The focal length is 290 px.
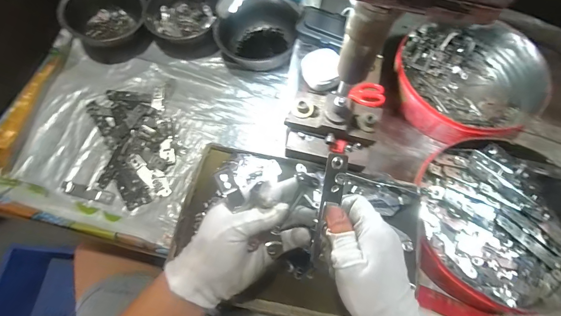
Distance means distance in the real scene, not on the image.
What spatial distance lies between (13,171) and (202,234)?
0.425 meters

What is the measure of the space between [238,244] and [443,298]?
1.110ft

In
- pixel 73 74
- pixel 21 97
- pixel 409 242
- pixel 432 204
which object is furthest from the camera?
pixel 73 74

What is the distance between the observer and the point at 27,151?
488 millimetres

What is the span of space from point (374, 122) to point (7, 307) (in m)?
1.281

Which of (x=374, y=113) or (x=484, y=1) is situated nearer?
(x=484, y=1)

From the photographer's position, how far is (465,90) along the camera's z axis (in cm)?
53.7

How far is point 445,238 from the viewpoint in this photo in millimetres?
433

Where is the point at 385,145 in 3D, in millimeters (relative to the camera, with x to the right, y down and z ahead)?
(183, -22, 500)

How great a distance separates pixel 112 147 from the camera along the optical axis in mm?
490

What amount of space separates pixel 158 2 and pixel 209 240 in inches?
20.51

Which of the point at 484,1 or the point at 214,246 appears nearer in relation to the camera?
the point at 484,1

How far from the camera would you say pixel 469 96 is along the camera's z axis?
53.2 cm

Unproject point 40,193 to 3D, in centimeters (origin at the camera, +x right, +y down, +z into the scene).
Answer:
(-37.7, 5.6, 45.0)

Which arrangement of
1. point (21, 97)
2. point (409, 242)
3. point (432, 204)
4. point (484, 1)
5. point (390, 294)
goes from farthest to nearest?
point (21, 97), point (432, 204), point (409, 242), point (390, 294), point (484, 1)

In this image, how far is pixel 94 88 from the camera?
53.4cm

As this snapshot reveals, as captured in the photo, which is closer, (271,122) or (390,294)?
(390,294)

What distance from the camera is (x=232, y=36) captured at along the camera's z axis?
22.08 inches

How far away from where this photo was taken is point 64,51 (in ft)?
1.831

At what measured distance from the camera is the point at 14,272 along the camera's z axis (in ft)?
3.069

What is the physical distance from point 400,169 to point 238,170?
271mm

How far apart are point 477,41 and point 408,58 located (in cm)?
14.8

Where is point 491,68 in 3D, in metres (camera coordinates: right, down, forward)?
(0.403, -0.172, 0.549)
